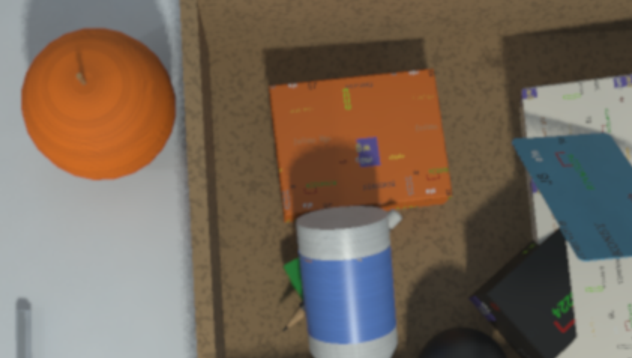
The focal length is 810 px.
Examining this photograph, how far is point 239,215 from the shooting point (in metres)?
0.453

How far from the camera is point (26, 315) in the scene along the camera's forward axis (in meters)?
0.432

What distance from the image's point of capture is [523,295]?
409mm

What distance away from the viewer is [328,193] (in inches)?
16.97

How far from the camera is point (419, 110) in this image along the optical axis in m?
0.443

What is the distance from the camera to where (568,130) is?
426mm

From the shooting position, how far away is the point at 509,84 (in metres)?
0.475

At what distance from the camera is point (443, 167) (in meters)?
0.437

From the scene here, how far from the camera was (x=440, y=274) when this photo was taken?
0.451 metres
